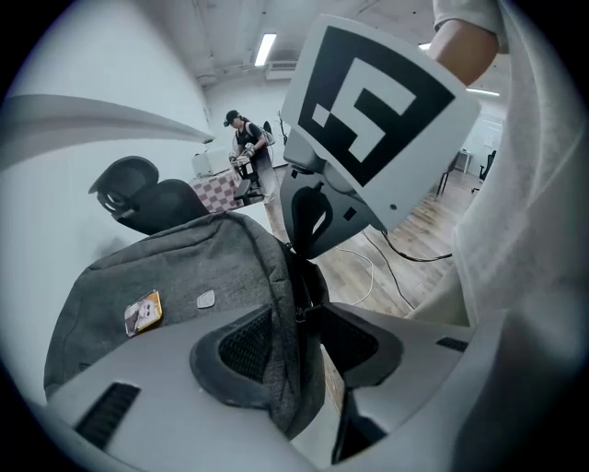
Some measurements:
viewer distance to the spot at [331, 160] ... 0.064 m
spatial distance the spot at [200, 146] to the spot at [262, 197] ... 1.665 m
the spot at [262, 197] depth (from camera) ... 2.231 m
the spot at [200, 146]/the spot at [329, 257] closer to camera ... the spot at [329, 257]
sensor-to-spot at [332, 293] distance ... 0.920 m
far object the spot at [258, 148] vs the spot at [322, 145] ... the spot at [258, 148]
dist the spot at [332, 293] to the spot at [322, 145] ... 1.003 m
